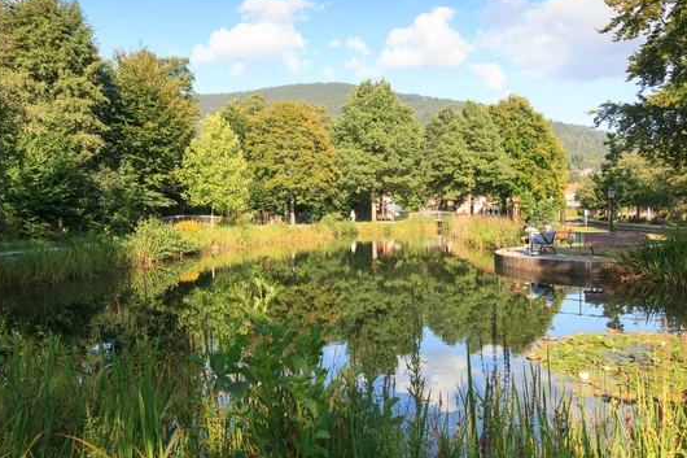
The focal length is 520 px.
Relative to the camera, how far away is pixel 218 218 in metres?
34.7

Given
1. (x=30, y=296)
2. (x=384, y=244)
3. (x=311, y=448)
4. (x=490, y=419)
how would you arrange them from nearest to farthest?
1. (x=311, y=448)
2. (x=490, y=419)
3. (x=30, y=296)
4. (x=384, y=244)

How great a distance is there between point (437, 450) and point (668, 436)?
3.91 ft

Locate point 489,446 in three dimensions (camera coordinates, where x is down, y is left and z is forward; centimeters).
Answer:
(123, -83, 301)

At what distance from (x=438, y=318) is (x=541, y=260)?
21.6 feet

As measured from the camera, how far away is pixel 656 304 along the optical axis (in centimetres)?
1119

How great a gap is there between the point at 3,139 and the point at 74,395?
11.5m

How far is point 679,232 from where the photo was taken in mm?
13525

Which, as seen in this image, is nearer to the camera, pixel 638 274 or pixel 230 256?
pixel 638 274

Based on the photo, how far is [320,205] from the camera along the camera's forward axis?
45.8 m

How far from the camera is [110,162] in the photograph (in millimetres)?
29693

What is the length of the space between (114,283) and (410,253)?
1436 cm

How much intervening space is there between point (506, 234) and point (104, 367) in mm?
23769

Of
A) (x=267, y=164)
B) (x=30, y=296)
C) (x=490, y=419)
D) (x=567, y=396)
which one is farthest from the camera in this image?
(x=267, y=164)

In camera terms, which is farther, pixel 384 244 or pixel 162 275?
pixel 384 244

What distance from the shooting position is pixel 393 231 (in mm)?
41571

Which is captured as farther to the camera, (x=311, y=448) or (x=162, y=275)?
(x=162, y=275)

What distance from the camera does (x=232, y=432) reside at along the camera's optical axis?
337cm

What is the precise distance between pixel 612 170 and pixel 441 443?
46674 mm

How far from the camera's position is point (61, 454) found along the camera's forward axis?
2751 millimetres

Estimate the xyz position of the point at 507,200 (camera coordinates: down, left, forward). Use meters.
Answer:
(-2.68, -15.30, 49.18)

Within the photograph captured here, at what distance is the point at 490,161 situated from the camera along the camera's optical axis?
47414 millimetres

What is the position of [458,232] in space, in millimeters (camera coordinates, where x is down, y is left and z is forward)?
(228, -7056, 32371)
